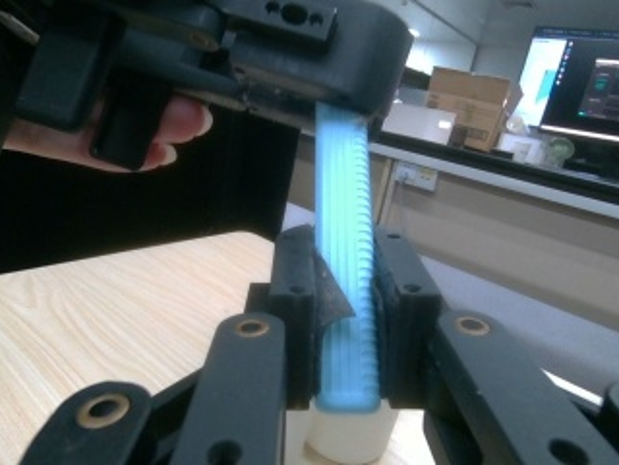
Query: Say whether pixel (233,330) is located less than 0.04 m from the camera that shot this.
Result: no
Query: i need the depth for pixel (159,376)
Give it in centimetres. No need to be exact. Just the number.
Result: 33
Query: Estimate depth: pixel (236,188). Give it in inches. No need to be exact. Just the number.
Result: 54
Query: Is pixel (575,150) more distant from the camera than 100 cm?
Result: yes
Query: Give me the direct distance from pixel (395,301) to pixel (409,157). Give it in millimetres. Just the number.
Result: 1562
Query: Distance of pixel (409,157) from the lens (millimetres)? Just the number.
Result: 1570
